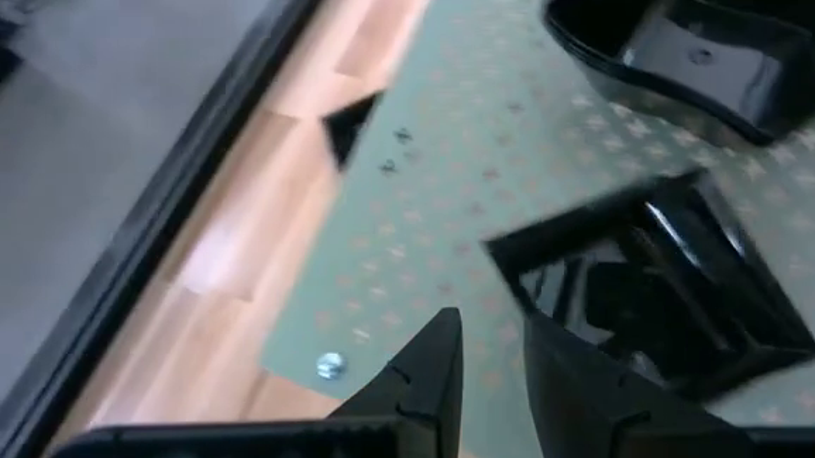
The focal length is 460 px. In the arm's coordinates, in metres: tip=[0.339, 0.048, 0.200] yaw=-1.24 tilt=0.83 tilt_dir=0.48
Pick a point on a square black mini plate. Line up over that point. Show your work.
Square black mini plate: pixel (663, 298)
Going straight down, the gripper lands at: (508, 367)
Gap right in the picture ≈ 0.048 m
Gap up in the picture ≈ 0.015 m
Picture right, in the arm's axes = (cos(yaw), sin(yaw)) = (cos(-1.24), sin(-1.24)) = (0.325, -0.946)
Picture up, in the arm's axes = (-sin(yaw), cos(yaw)) = (0.946, 0.325)
Move = gap right × picture right + gap up × picture up = 0.048 × (0.325, -0.946) + 0.015 × (0.946, 0.325) = (0.030, -0.041) m
New position = tip + move = (0.339, 0.048) + (0.030, -0.041) = (0.369, 0.007) m
Length of the move = √(0.030² + (-0.041)²) = 0.051 m
Lined up before moving (within 0.02 m)? 0.051 ≥ 0.02, so no
